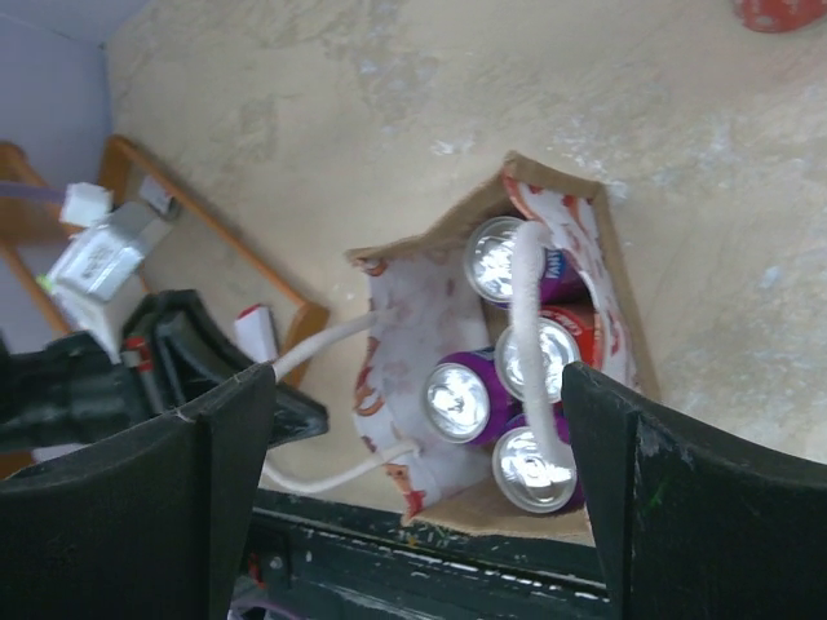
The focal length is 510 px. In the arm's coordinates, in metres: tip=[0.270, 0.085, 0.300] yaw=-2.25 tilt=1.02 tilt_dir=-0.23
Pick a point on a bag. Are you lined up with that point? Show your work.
Bag: at (427, 315)
Where the gripper would land if lowered vertically: (640, 331)
Gap right in the image ~ -0.151 m
Gap up in the image ~ 0.012 m
Image right, in the arm's axes = (cos(yaw), sin(yaw)) = (cos(-2.25), sin(-2.25)) = (-0.628, -0.778)
Image up, in the arm's axes = (-sin(yaw), cos(yaw)) = (0.778, -0.628)
Move = gap right * image right + gap up * image up = -0.151 * (-0.628, -0.778) + 0.012 * (0.778, -0.628) = (0.104, 0.110) m
New position = tip + move = (0.270, 0.085) + (0.104, 0.110) = (0.374, 0.195) m
Distance to move = sqrt(0.104**2 + 0.110**2) = 0.151 m
Lined up (within 0.02 m)? 0.151 >= 0.02, so no
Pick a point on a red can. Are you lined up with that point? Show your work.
Red can: at (765, 22)
Where the gripper would land if lowered vertically: (640, 331)
Gap right in the image ~ 0.078 m
Gap up in the image ~ 0.194 m
Image right, in the arm's axes = (cos(yaw), sin(yaw)) = (cos(-2.25), sin(-2.25)) = (-0.628, -0.778)
Image up, in the arm's axes = (-sin(yaw), cos(yaw)) = (0.778, -0.628)
Move = gap right * image right + gap up * image up = 0.078 * (-0.628, -0.778) + 0.194 * (0.778, -0.628) = (0.102, -0.183) m
New position = tip + move = (0.270, 0.085) + (0.102, -0.183) = (0.372, -0.098) m
Distance to move = sqrt(0.102**2 + (-0.183)**2) = 0.210 m
Lined up (within 0.02 m)? 0.210 >= 0.02, so no
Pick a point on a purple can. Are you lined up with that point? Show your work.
Purple can: at (469, 407)
Where the gripper would land if lowered vertically: (640, 331)
Gap right in the image ~ -0.081 m
Gap up in the image ~ -0.048 m
Image right, in the arm's axes = (cos(yaw), sin(yaw)) = (cos(-2.25), sin(-2.25)) = (-0.628, -0.778)
Image up, in the arm's axes = (-sin(yaw), cos(yaw)) = (0.778, -0.628)
Move = gap right * image right + gap up * image up = -0.081 * (-0.628, -0.778) + (-0.048) * (0.778, -0.628) = (0.014, 0.093) m
New position = tip + move = (0.270, 0.085) + (0.014, 0.093) = (0.284, 0.178) m
Distance to move = sqrt(0.014**2 + 0.093**2) = 0.094 m
Lined up (within 0.02 m)? 0.094 >= 0.02, so no
